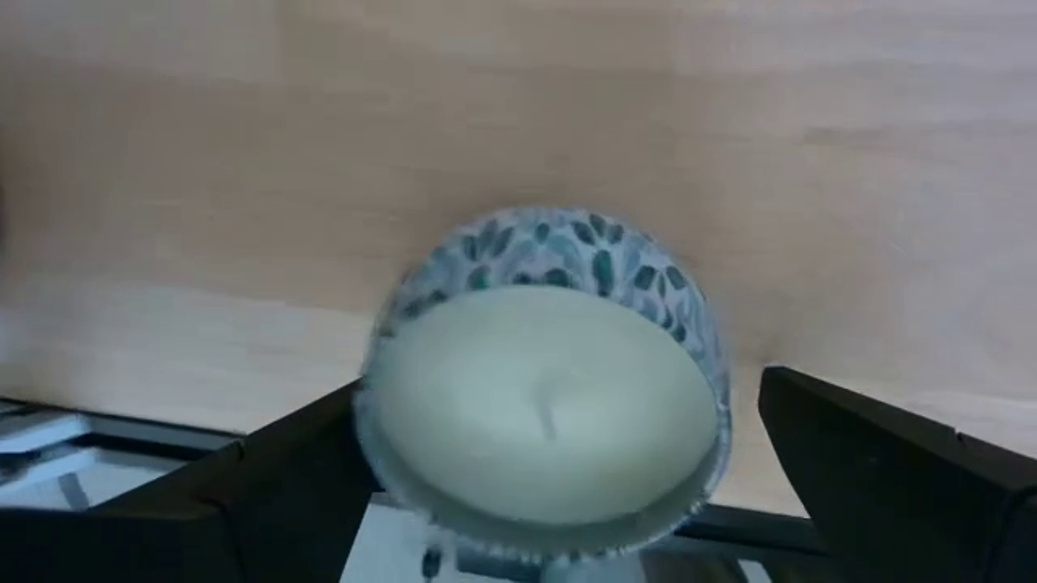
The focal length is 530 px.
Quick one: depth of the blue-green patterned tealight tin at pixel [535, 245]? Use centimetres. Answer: 8.3 centimetres
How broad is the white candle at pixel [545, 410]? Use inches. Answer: 2.2 inches
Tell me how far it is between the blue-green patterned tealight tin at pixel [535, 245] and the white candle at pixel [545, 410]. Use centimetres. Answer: 2.9 centimetres
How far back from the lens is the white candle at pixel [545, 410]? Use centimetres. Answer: 9.2 centimetres
